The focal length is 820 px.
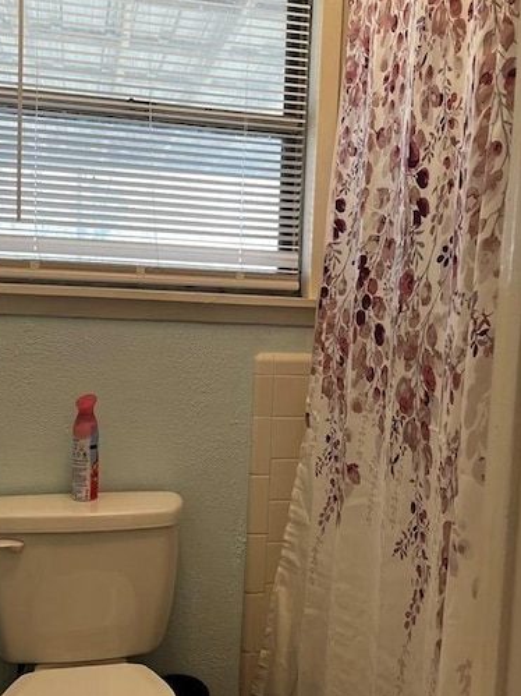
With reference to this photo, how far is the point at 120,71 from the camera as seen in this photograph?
2075 millimetres

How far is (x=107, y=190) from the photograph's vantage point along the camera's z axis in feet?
6.90

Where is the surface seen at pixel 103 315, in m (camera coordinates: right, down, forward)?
(-0.38, -0.08, 2.05)

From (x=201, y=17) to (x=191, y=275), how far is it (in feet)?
2.10

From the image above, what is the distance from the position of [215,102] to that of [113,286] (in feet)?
1.75

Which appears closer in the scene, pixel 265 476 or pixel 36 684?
pixel 36 684

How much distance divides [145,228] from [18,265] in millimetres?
322

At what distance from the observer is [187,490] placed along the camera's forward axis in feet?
6.96

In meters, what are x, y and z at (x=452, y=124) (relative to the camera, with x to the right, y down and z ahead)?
(0.29, -0.34, 1.24)

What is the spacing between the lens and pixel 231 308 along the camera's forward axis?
6.89ft

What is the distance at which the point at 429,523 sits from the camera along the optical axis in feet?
4.05

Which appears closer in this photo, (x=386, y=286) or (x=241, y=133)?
(x=386, y=286)

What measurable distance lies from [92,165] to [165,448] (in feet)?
2.38

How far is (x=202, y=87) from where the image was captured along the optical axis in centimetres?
212

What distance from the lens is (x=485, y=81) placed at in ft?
3.51

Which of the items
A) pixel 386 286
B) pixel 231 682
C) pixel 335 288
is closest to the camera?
pixel 386 286

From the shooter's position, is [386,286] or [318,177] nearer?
[386,286]

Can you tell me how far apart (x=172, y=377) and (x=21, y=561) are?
1.84ft

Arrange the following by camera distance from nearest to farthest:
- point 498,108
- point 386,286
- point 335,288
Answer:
point 498,108 → point 386,286 → point 335,288

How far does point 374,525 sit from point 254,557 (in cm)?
70

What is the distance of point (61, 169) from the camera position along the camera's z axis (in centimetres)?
208

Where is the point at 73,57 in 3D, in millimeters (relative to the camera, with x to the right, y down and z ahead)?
(-448, -696, 2050)

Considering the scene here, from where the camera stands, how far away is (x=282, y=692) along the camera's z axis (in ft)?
6.53
